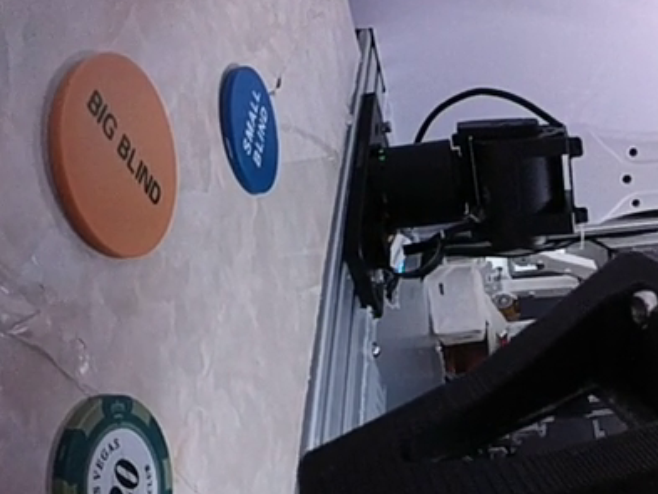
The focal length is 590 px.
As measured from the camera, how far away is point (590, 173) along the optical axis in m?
0.377

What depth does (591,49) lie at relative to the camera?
21.83 inches

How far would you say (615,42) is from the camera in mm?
545

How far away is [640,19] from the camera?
521 millimetres

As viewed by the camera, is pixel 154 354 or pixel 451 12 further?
pixel 451 12

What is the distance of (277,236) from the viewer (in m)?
0.244

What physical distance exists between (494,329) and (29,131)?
79.9 centimetres

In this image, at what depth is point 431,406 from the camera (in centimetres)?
8.6

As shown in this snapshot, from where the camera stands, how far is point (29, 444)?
94 millimetres

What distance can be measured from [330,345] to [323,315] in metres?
0.018

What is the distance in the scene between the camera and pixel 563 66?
57.5cm

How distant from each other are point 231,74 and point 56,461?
14.9cm

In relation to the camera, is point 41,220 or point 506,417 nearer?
point 506,417

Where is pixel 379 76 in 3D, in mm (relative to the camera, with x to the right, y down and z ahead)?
(50, -177, 595)

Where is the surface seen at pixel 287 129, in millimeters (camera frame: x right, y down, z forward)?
(-20, -54, 272)

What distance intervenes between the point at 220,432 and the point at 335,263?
17.7cm

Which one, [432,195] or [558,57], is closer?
[432,195]

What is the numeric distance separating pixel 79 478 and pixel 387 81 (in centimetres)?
56.5

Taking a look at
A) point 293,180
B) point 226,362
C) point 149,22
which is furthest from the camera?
point 293,180

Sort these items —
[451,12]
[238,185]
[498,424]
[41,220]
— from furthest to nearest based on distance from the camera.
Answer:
[451,12] > [238,185] > [41,220] > [498,424]

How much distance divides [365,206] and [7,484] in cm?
32.4

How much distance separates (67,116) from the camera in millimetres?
112

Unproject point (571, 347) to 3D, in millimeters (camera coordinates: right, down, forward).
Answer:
(40, 16, 91)
